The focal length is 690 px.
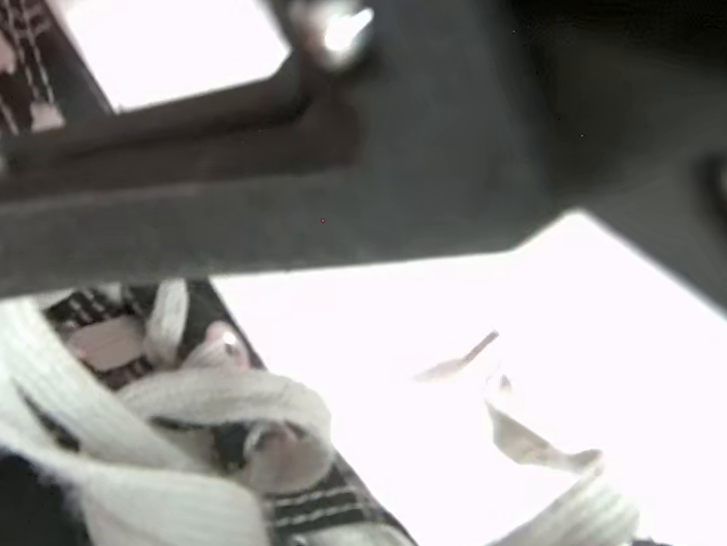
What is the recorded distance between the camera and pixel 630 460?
247mm

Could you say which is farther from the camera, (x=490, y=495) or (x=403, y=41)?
(x=490, y=495)

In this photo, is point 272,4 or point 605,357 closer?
point 272,4

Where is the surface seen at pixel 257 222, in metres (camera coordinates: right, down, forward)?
(-0.010, -0.005, 0.062)

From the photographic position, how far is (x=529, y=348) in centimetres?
22.9

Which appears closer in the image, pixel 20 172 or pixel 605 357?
pixel 20 172

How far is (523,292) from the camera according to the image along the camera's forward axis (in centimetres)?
23.1

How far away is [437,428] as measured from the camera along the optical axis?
205mm

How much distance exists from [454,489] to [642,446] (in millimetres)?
82

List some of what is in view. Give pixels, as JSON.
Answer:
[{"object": "lace", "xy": [191, 515]}]

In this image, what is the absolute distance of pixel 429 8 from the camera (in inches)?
2.05

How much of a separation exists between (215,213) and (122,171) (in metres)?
0.01

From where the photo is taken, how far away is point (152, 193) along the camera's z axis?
0.06 m

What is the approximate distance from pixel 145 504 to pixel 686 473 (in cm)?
22.1

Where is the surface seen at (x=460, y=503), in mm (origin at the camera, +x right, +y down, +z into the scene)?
(26, 59, 207)

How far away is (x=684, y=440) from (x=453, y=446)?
104 mm

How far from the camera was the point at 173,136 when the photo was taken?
7.0 cm

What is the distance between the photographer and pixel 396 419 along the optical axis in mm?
198
